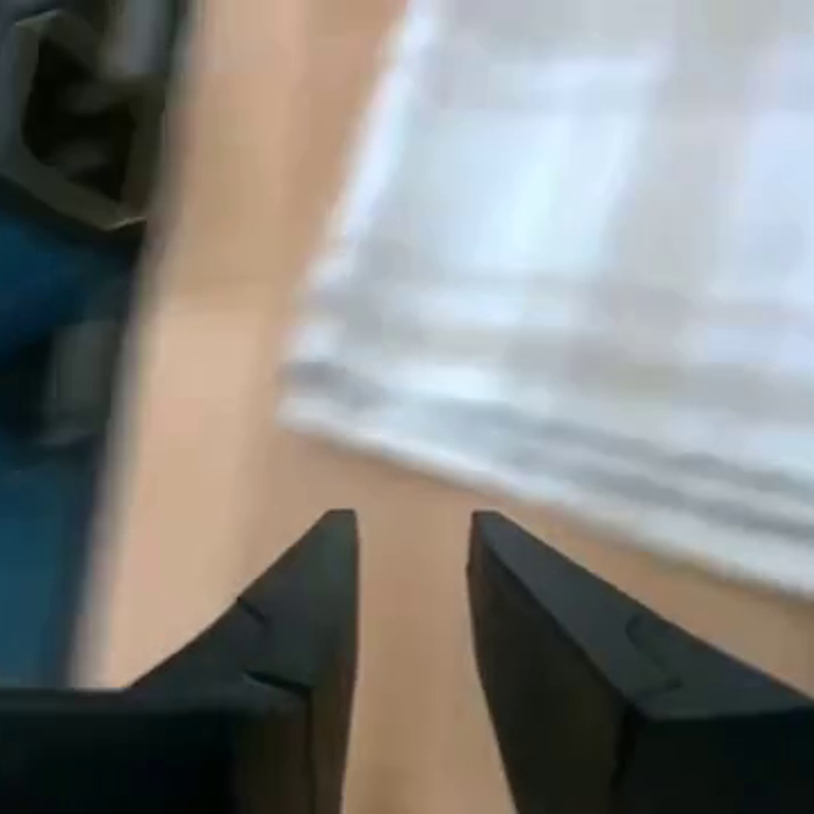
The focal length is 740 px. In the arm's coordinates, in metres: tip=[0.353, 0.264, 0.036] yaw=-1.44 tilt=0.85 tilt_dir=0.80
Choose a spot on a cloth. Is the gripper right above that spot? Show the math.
Cloth: pixel (690, 286)
Spot straight below the gripper: (527, 554)
Offset right in the image ~ 0.036 m
Offset up in the image ~ 0.048 m
Image right, in the arm's axes = (cos(yaw), sin(yaw)) = (cos(-1.44), sin(-1.44)) = (0.130, -0.991)
Image up, in the arm's axes = (-sin(yaw), cos(yaw)) = (0.991, 0.130)
Move = offset right * image right + offset up * image up = 0.036 * (0.130, -0.991) + 0.048 * (0.991, 0.130) = (0.052, -0.029) m
New position = tip + move = (0.353, 0.264) + (0.052, -0.029) = (0.405, 0.235) m
Length of the move = sqrt(0.052**2 + (-0.029)**2) = 0.060 m
Lined up (within 0.02 m)? 0.060 >= 0.02, so no
